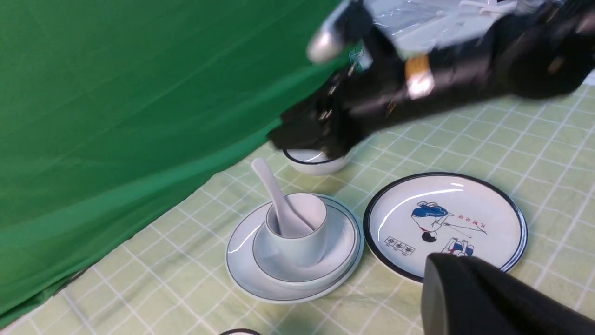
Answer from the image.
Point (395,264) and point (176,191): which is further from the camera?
That would be point (176,191).
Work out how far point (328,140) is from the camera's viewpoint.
375 mm or so.
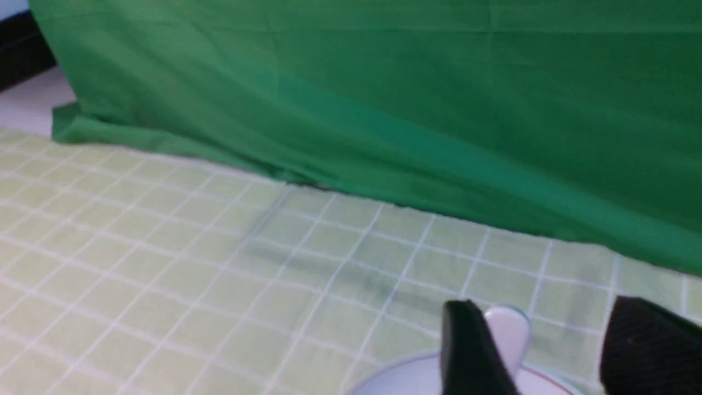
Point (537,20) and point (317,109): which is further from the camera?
That would be point (317,109).
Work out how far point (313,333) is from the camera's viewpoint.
352 mm or so.
